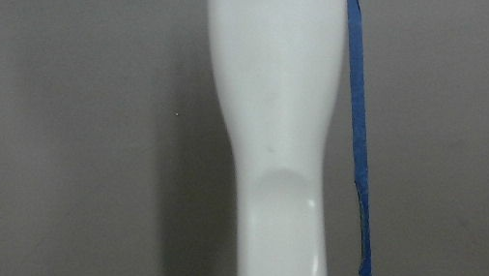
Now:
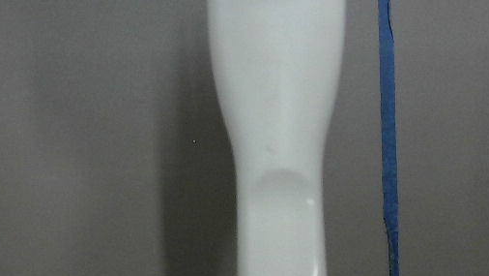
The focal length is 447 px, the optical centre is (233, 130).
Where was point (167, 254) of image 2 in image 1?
[155, 220]
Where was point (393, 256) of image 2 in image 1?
[364, 216]
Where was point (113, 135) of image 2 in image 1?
[100, 110]
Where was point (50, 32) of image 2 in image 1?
[37, 14]
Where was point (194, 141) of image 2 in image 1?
[177, 114]
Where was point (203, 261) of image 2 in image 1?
[188, 226]
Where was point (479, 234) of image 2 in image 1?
[443, 194]
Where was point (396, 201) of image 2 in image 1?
[366, 166]
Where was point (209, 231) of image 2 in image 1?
[193, 198]
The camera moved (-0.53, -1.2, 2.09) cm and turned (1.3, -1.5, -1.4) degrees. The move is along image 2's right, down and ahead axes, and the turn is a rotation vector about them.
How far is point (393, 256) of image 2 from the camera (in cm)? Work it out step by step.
Match in image 1: (364, 216)
Lens distortion: small
With the camera's turn undone = (364, 216) rotated by (-1.3, 1.5, 1.4) degrees = (375, 231)
Shift in y = 231 − 256 = -25 px
Pixels from centre = 231 − 130 = 101 px
Depth = (focal length × move down − pixels from centre × move ahead) / shift = (447 × (-1.2) − 101 × 2.09) / (-25) = (-536.4 − 211.09) / (-25) = -747.49 / (-25) = 29.9 cm
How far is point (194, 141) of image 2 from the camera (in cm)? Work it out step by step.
Match in image 1: (177, 114)
Lens distortion: small
With the camera's turn undone = (177, 114) rotated by (-1.3, 1.5, 1.4) degrees = (189, 123)
Shift in y = 123 − 141 = -18 px
Pixels from centre = 123 − 130 = -7 px
Depth = (focal length × move down − pixels from centre × move ahead) / shift = (447 × (-1.2) − (-7) × 2.09) / (-18) = (-536.4 − (-14.63)) / (-18) = -521.77 / (-18) = 29.0 cm
